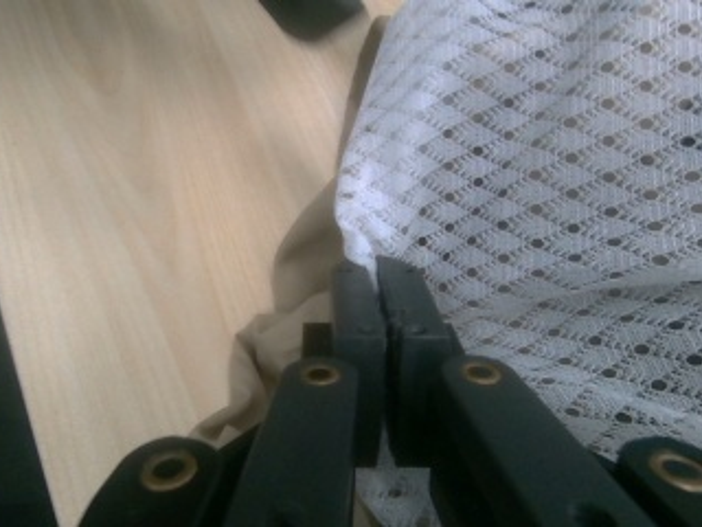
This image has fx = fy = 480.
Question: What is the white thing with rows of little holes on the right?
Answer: A piece of perforated, lace-like fabric.

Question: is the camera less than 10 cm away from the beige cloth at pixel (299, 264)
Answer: no

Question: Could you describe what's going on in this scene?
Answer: A black gripper with brass-coloured rings at its joints is at the edge of a white, patterned fabric full of small holes. Some beige fabric lies bunched up beside it, and everything is over a pale wood-grain surface.

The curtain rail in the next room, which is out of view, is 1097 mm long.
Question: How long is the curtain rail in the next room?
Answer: 1097 mm

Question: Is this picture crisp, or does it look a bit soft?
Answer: It looks a bit soft and grainy, without much fine sharpness.

